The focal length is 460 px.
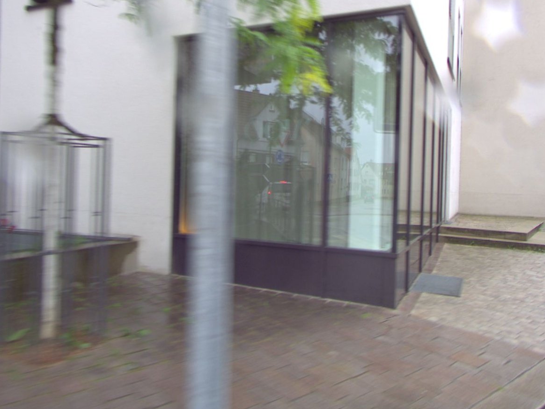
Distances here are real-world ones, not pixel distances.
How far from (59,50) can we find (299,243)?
3.34m

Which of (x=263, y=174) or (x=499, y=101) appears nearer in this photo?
(x=263, y=174)

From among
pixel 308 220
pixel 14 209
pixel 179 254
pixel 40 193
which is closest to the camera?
pixel 40 193

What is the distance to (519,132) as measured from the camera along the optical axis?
49.5ft

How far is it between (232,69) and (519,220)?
41.3 ft

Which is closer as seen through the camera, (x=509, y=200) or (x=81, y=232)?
(x=81, y=232)

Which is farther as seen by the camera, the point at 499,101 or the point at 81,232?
the point at 499,101

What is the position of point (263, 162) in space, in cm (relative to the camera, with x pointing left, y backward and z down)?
(12, -638, -56)

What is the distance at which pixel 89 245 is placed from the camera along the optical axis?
698cm

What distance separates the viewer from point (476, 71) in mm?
15525

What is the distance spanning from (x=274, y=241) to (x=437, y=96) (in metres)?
4.58

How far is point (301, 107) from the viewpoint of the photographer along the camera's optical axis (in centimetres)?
610

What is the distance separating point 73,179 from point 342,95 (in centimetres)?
431

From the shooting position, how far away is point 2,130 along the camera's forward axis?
3.58m

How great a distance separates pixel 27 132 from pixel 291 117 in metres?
3.50

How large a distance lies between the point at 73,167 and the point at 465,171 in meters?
12.9

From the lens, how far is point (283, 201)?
6205 millimetres

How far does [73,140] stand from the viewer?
7188 millimetres

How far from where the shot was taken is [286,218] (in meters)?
6.18

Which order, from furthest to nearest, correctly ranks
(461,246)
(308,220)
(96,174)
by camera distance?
(461,246), (96,174), (308,220)

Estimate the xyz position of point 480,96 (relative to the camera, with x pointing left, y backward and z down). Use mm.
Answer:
(-6952, -15534, -3467)

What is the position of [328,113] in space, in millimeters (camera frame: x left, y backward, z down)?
(-672, -5513, -1048)

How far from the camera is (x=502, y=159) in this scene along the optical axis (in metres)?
15.4
